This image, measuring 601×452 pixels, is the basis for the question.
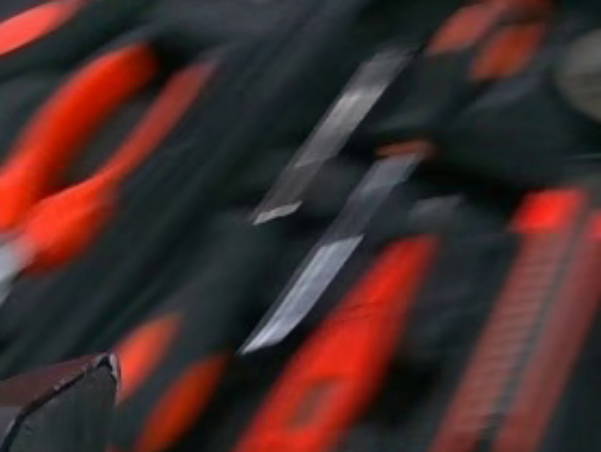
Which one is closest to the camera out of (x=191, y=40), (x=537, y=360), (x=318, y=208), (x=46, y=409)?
(x=46, y=409)

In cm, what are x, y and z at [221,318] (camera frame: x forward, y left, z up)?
(24.2, 2.2, -2.7)

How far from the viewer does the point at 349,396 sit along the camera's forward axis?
0.715ft

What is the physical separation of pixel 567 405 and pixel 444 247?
60mm

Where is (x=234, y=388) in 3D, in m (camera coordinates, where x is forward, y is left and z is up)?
(0.228, 0.018, -0.044)

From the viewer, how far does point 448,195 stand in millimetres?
264

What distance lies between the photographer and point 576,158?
10.55 inches

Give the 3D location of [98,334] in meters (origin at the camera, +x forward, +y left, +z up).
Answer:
(0.244, 0.058, -0.032)

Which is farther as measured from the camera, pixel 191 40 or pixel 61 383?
pixel 191 40

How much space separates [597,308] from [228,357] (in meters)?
0.102

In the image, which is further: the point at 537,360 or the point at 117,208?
the point at 117,208

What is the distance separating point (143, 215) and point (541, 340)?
0.127m

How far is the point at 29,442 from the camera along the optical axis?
0.076m

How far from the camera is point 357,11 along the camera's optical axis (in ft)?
1.046

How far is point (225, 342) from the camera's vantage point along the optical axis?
0.777 feet

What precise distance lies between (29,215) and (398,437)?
13.8cm

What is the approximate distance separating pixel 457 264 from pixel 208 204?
0.080 metres

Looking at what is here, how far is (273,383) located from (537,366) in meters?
0.070

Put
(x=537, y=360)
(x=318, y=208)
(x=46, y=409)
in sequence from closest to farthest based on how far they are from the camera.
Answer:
1. (x=46, y=409)
2. (x=537, y=360)
3. (x=318, y=208)

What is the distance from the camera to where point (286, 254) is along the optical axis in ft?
0.848

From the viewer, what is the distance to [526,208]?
25.8 centimetres

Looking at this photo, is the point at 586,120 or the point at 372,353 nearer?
the point at 372,353

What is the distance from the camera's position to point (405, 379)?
226mm
